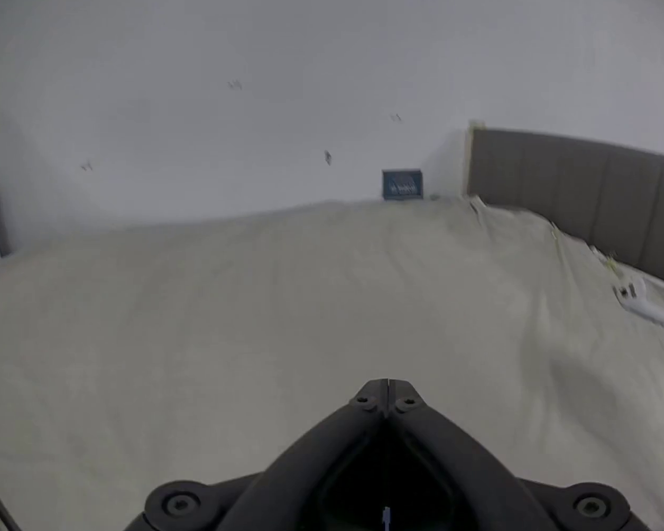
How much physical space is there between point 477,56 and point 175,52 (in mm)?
1233

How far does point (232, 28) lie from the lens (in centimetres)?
82.0

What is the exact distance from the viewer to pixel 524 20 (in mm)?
916

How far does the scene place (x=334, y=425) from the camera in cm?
8.1

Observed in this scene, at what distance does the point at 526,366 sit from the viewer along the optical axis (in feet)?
1.068

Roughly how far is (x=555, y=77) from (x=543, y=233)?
3.806 ft

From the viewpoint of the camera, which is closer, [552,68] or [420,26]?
[420,26]

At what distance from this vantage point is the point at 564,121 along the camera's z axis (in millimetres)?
1185

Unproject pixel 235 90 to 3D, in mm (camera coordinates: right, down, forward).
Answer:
(-368, -610, 925)

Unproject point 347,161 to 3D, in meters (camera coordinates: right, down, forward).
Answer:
(0.052, -0.401, 1.111)

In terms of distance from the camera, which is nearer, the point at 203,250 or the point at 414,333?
the point at 414,333

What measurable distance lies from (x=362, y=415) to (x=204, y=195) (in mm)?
1129

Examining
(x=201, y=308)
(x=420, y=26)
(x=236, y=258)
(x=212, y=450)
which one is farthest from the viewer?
(x=420, y=26)

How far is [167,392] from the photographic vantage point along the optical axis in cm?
32.5

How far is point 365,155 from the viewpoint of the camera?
1.113 m

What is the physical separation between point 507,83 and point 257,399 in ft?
5.026

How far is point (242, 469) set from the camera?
0.805 ft

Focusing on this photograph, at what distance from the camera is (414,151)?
113.8 centimetres

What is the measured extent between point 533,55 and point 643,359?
4.934 ft

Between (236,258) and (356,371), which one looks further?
(236,258)

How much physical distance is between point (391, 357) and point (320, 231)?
0.498m

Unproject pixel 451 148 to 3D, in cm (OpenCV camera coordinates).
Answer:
(50.7, -51.4, 116.1)

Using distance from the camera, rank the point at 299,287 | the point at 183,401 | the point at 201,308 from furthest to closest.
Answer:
the point at 299,287 → the point at 201,308 → the point at 183,401
